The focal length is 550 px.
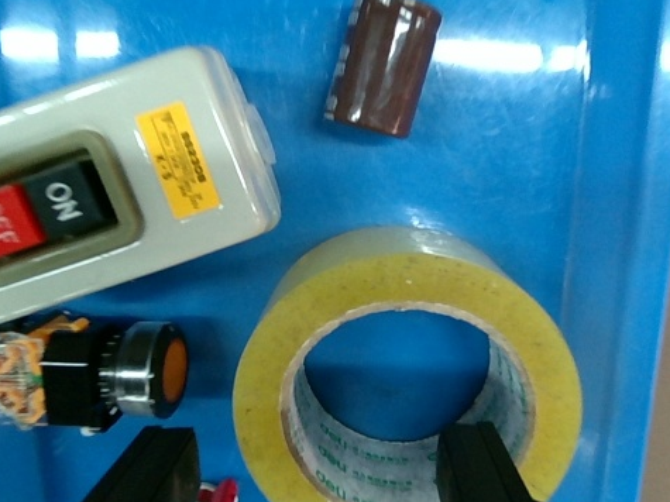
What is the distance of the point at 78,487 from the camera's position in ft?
0.78

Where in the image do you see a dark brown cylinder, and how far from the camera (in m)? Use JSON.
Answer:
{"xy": [384, 62], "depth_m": 0.171}

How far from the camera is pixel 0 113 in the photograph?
0.15 m

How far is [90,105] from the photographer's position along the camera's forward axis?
0.493ft

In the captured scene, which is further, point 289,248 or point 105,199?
point 289,248

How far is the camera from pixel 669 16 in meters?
0.16

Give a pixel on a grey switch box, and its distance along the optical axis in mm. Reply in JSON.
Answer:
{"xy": [88, 186], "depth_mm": 152}

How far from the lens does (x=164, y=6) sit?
192 millimetres

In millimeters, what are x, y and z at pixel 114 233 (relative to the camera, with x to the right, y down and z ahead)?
(-62, -5, 156)

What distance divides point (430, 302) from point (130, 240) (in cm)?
8.9

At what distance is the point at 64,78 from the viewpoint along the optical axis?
0.648 ft

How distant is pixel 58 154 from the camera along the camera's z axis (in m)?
0.15

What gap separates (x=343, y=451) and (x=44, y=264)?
0.12 m

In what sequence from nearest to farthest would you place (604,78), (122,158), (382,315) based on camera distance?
(122,158), (604,78), (382,315)

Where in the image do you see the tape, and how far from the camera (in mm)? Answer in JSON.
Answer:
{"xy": [539, 371], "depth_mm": 170}

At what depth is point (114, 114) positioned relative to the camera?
0.495ft

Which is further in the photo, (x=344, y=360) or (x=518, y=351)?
(x=344, y=360)

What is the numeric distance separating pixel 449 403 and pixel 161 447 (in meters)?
0.13

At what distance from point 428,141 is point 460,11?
46 mm

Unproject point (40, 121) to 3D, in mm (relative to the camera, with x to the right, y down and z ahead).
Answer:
(-81, -35, 151)
